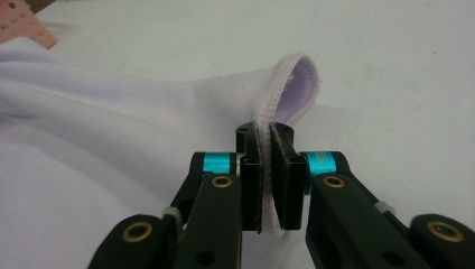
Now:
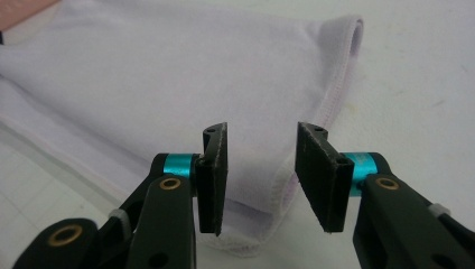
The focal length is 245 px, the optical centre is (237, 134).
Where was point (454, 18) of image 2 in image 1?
[423, 122]
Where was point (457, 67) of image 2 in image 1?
hidden
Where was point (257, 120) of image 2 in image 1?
out of view
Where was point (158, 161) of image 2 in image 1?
on the gripper
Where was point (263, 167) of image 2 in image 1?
out of view
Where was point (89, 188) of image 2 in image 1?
out of view
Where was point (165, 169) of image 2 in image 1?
on the gripper
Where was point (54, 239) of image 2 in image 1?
on the gripper
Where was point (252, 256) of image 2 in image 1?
out of view
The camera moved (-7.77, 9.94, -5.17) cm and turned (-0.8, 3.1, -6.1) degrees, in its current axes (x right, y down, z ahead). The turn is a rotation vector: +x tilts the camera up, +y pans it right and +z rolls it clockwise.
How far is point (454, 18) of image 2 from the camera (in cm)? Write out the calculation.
Match in image 1: (423, 122)
Lens distortion: small
Corrected for the turn = (423, 122) rotated by (0.8, -3.1, 6.1) degrees = (403, 137)
Parallax in y = 137 - 18 = 119 px
Pixels from centre = 137 - 134 = 3 px
Depth = (focal length * move down - pixels from centre * move ahead) / parallax = (245 * 9.94 - 3 * (-5.17)) / 119 = (2435.3 - (-15.51)) / 119 = 2450.81 / 119 = 20.6 cm
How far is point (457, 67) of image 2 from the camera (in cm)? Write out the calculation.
Match in image 1: hidden, so can't triangulate
Estimated depth ~ 17.2 cm
